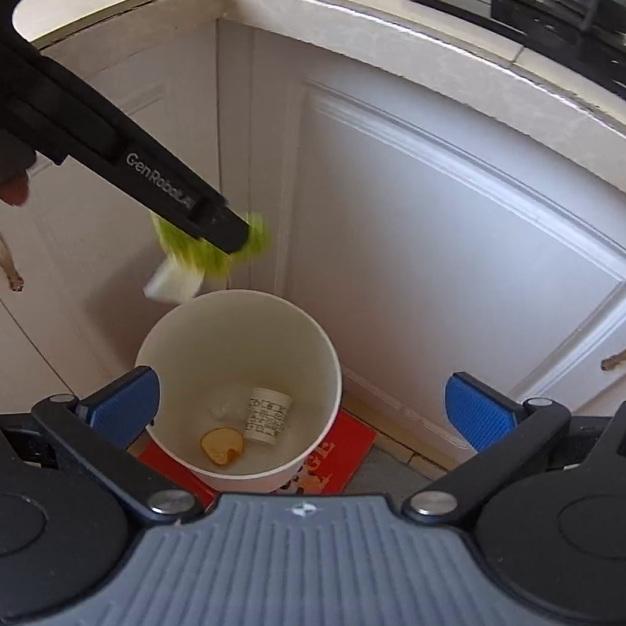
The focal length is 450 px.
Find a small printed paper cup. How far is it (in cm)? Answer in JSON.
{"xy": [268, 415], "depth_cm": 67.7}
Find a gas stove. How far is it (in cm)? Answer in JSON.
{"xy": [587, 9], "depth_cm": 37.0}
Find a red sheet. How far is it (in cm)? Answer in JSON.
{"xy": [349, 451], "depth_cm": 73.0}
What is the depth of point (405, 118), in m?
0.427
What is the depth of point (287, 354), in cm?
63.0
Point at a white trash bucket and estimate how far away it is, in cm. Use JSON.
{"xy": [318, 368], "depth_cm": 57.4}
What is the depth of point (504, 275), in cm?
47.5
